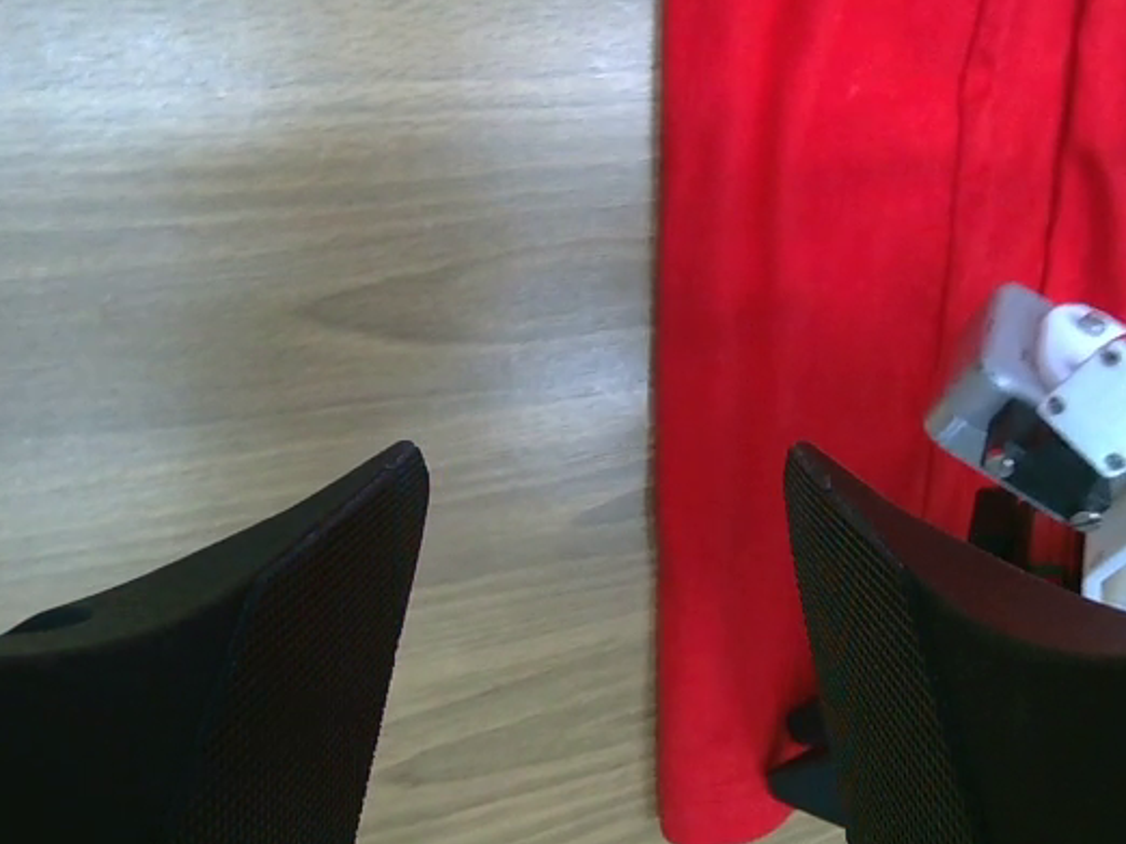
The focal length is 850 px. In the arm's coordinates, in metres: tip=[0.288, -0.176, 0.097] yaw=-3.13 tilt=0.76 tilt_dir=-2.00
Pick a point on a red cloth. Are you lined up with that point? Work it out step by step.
Red cloth: pixel (971, 59)
Going straight down, the gripper lands at: (493, 368)
Offset right in the image ≈ 0.151 m
Offset up in the image ≈ 0.085 m
Image right, in the arm's axes = (cos(yaw), sin(yaw)) = (cos(-3.13), sin(-3.13)) = (-1.000, -0.012)
Image up, in the arm's axes = (-sin(yaw), cos(yaw)) = (0.012, -1.000)
Move = offset right · image right + offset up · image up = 0.151 · (-1.000, -0.012) + 0.085 · (0.012, -1.000) = (-0.150, -0.087) m
Goal = tip + move = (0.288, -0.176) + (-0.150, -0.087) = (0.138, -0.263) m
Length of the move = √((-0.150)² + (-0.087)²) = 0.173 m
Lined up (within 0.02 m)? 0.173 ≥ 0.02, so no
